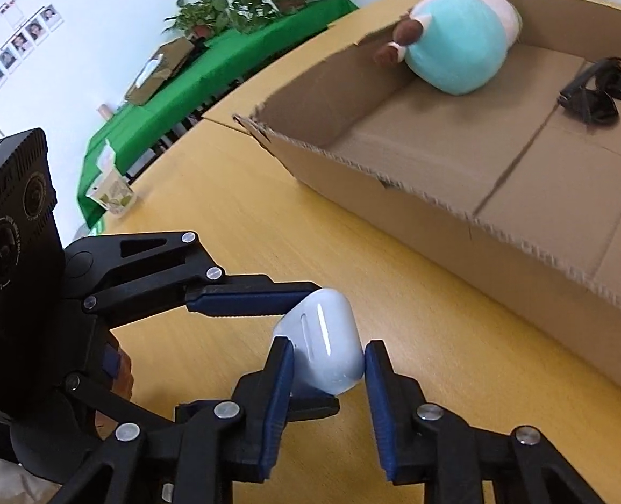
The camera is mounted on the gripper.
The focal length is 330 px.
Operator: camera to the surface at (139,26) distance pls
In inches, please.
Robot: 62.5 inches.
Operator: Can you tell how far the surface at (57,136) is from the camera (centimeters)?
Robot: 170.6 centimeters.
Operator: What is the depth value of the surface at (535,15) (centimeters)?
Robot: 24.9 centimeters.
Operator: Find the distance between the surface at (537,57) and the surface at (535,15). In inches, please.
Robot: 2.3 inches.
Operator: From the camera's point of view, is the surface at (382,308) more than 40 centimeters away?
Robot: No.
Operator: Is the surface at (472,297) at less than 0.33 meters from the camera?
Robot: Yes.
